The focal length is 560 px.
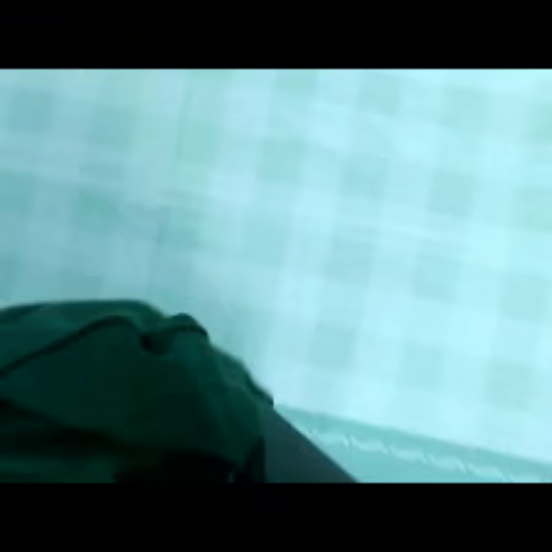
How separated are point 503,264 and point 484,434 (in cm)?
15.6

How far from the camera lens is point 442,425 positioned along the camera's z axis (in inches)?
20.18

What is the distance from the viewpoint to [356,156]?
519mm

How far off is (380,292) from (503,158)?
0.539 feet

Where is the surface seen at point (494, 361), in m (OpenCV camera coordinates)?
(0.231, 0.049, 0.514)

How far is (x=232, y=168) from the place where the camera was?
1.700 feet

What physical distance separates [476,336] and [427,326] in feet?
0.149

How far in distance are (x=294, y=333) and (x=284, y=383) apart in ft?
0.150

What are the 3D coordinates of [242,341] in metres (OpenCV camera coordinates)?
(0.003, 0.032, 0.514)

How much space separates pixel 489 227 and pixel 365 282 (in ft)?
0.401

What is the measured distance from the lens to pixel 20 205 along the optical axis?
0.513 metres

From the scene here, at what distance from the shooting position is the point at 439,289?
0.515m

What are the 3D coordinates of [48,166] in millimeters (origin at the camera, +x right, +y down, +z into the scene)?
(-174, -127, 513)

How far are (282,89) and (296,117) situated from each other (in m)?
0.029

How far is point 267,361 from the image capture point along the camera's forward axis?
514mm

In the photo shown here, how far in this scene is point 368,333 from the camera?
0.515 m

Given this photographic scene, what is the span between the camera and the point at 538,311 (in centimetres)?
51.4

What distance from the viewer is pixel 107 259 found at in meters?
0.517
